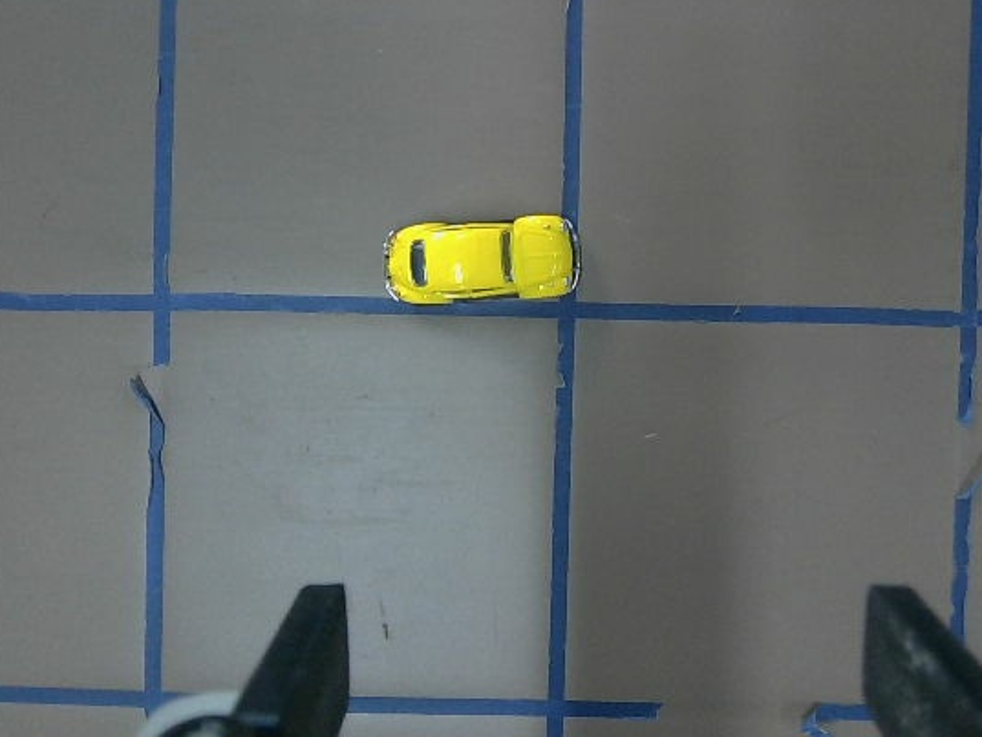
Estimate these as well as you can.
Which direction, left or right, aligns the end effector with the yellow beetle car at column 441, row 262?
Left.
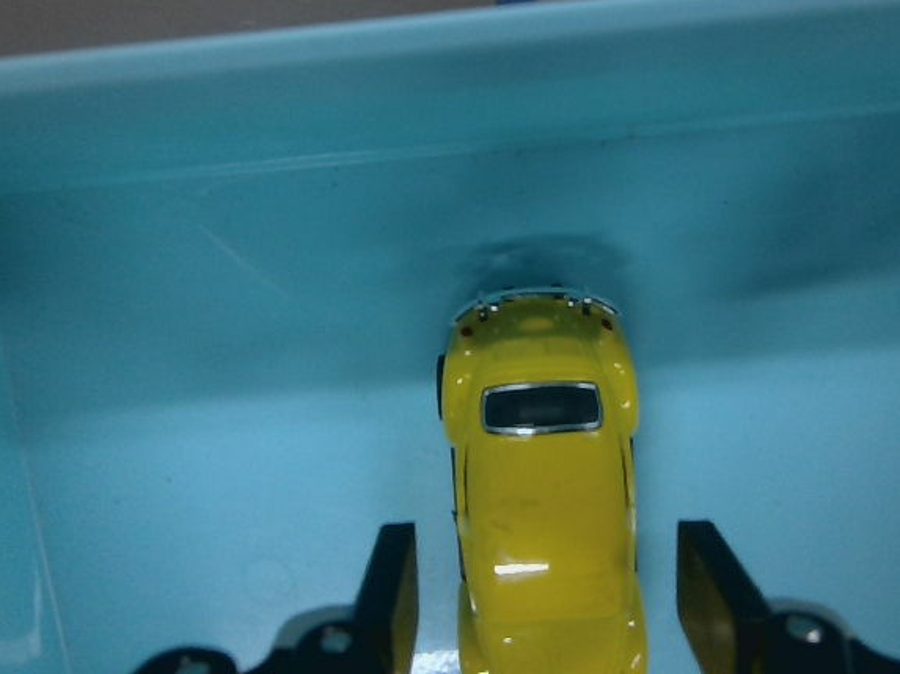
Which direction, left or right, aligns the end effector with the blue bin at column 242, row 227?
Left.
